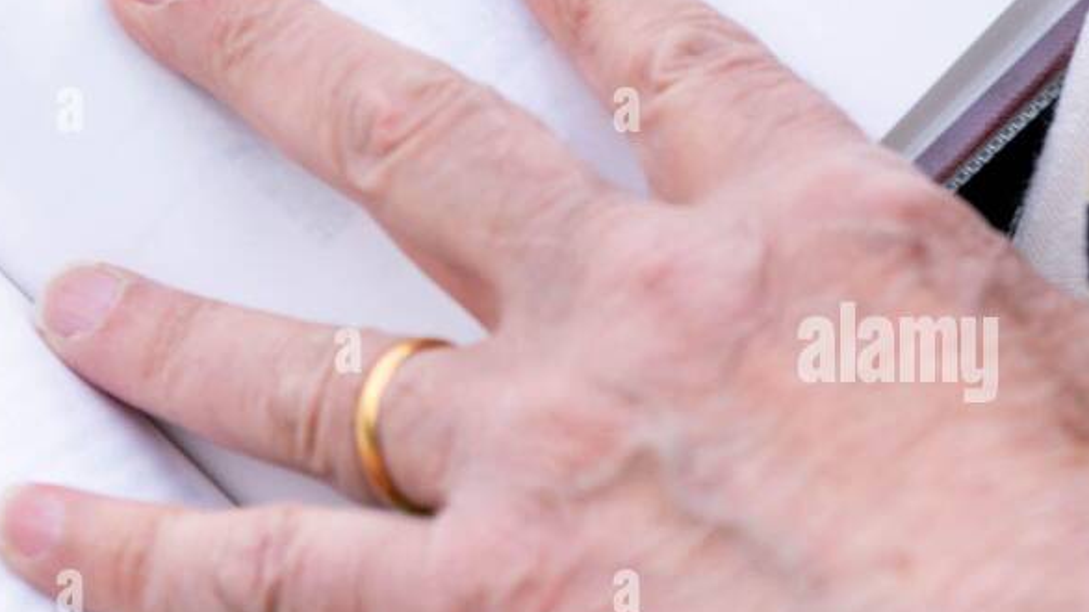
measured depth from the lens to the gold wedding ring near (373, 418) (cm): 56.5
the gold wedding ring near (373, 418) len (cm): 2.0
